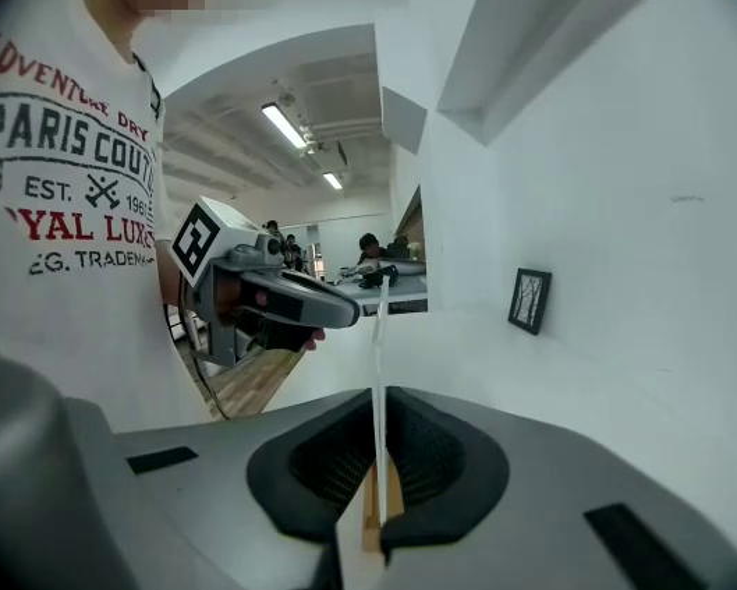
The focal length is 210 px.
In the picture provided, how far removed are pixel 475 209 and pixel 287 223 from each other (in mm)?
4129

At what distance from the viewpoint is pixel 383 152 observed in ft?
11.34

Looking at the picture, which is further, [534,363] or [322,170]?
[322,170]

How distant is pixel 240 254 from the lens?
0.18 m

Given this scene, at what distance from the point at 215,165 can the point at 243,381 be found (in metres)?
3.35

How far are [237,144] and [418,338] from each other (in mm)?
3847

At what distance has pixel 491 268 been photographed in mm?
658

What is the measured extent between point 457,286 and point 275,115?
2687 mm

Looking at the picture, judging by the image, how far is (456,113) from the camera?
1.831 ft

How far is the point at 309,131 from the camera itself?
2.33 metres

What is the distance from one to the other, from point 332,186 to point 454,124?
3.84 metres

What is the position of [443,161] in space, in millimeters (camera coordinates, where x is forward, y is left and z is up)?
(606, -248, 452)

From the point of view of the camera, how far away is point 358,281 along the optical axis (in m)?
1.46

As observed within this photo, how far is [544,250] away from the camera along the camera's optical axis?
0.39 meters

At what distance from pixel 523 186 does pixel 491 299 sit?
1.286 feet

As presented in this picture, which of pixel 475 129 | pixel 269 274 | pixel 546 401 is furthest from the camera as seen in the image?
pixel 475 129

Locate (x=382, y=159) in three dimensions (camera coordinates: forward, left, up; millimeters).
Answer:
(3678, -238, 2651)

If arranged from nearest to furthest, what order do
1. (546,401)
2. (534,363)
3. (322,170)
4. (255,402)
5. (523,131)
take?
(546,401)
(534,363)
(523,131)
(255,402)
(322,170)

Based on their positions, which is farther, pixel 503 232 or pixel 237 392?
pixel 237 392

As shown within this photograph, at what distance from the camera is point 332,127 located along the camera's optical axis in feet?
7.53

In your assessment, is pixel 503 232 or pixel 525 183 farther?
pixel 503 232

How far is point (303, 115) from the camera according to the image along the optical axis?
7.332 ft

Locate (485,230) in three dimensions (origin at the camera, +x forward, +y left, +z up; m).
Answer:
(0.636, -0.398, 0.218)
